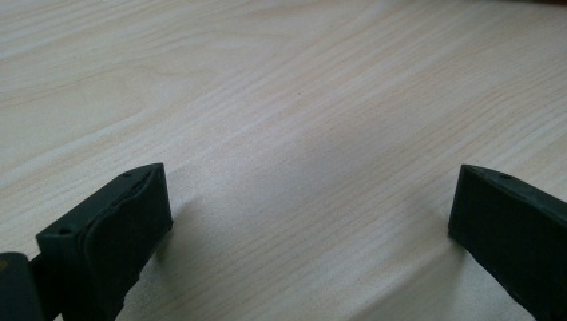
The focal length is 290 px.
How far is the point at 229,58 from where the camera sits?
130mm

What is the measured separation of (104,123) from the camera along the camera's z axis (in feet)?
0.381

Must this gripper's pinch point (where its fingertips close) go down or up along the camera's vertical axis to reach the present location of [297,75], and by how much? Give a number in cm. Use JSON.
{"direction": "up", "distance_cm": 4.4}

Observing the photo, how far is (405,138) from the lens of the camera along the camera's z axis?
11.1cm

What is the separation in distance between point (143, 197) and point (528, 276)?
0.091 metres

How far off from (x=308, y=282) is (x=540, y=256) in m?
0.057

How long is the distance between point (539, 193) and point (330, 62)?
0.294 ft

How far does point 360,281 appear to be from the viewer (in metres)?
0.089

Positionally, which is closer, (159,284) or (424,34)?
(159,284)

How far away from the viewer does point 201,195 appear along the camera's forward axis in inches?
4.03

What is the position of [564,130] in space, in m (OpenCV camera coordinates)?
(0.110, -0.012, 0.112)

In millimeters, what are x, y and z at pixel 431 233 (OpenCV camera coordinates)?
(49, 24, 95)

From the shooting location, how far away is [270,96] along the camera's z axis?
12.1 cm

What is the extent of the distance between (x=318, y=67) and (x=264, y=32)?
3.3 centimetres

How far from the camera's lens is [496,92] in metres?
0.121

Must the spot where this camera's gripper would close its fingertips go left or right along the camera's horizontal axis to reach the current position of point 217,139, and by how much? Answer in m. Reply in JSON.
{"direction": "left", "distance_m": 0.035}

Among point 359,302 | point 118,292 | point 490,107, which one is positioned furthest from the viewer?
point 490,107

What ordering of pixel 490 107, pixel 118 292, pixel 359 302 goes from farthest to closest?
1. pixel 490 107
2. pixel 359 302
3. pixel 118 292

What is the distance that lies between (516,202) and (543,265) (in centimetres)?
1.3

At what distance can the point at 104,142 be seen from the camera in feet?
0.369

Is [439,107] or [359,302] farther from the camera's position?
[439,107]

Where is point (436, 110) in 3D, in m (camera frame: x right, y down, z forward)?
(0.062, -0.020, 0.117)

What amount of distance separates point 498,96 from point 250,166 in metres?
0.106

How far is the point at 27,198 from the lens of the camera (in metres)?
0.103

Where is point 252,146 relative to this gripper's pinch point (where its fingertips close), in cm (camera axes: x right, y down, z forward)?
(-2.1, -1.3, -0.3)

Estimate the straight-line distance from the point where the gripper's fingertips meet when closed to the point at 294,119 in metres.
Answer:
0.024

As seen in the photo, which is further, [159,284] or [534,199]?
[159,284]
